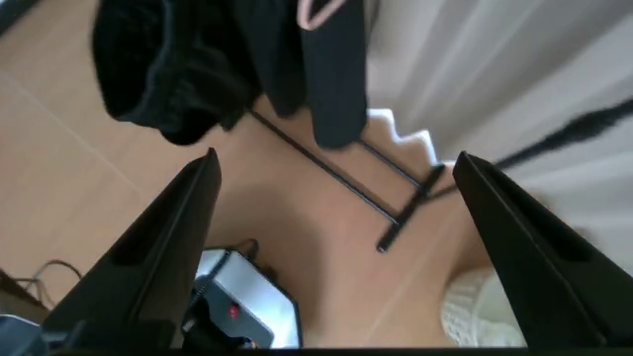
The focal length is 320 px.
The z-distance from the camera to the spot at [335, 323] is 111.9cm.
Looking through the camera, the spot at [587, 195] is about 87.4cm away.
The spot at [16, 244] is at a depth of 116.2cm.
Going straight from the spot at [335, 323] to the spot at [587, 195] covers 85.3cm.
From the lens, the spot at [389, 121] is about 127.5cm away.
